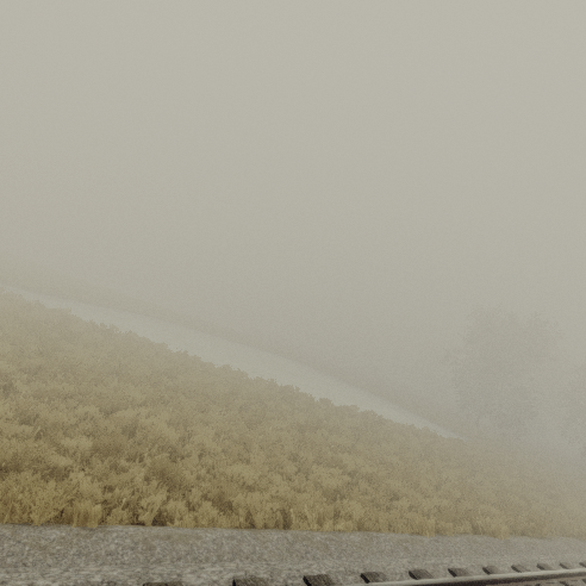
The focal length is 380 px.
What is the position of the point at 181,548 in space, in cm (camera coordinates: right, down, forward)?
(-153, 356, 505)

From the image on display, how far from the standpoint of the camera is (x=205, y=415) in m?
12.0

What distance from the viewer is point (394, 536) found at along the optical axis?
7.45 m

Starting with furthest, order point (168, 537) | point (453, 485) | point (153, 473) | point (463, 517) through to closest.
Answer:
point (453, 485), point (463, 517), point (153, 473), point (168, 537)

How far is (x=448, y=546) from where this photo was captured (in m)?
7.78

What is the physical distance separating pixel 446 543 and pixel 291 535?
4.05m

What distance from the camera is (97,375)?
11729mm

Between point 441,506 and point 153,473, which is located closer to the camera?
point 153,473

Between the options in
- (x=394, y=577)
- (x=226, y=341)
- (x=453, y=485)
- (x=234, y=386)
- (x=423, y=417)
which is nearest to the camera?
(x=394, y=577)

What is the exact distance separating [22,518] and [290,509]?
15.2ft

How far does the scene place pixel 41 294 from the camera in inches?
1199

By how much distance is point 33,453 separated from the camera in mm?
6370

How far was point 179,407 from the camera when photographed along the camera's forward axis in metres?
11.9

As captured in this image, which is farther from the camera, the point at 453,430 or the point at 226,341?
the point at 226,341

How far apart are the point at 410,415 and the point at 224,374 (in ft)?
72.6

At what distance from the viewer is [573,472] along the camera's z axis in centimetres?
2964

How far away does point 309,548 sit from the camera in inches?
237

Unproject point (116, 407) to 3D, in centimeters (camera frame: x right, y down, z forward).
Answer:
(-488, 327, 1057)

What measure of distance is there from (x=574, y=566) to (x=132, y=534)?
34.1 ft
